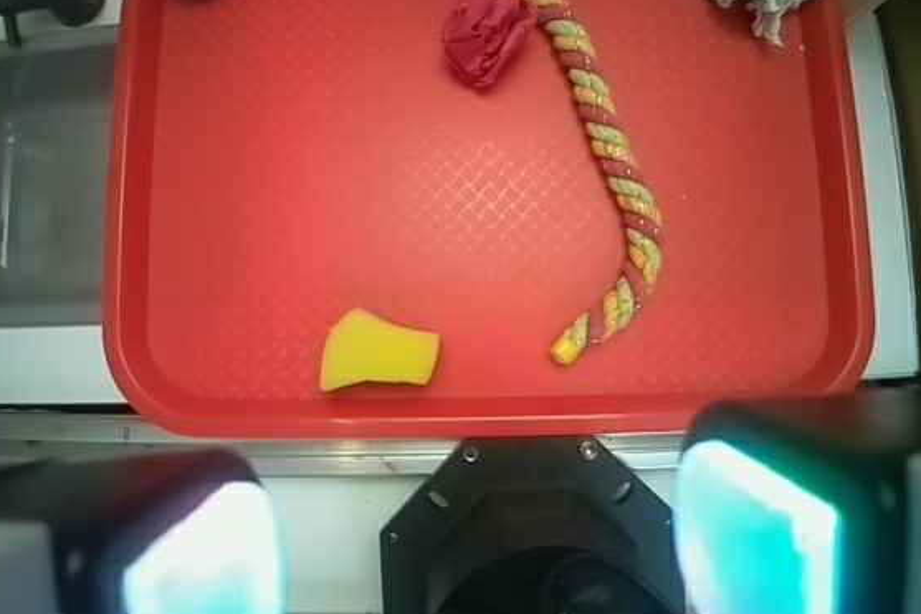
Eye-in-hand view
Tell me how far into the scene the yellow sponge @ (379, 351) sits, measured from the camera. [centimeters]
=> 28.3 centimeters
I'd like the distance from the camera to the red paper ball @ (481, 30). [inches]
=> 11.2 inches
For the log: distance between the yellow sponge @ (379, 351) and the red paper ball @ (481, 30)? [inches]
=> 7.0 inches
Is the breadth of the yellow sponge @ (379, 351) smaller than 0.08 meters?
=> yes
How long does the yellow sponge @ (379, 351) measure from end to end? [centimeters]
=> 6.0 centimeters
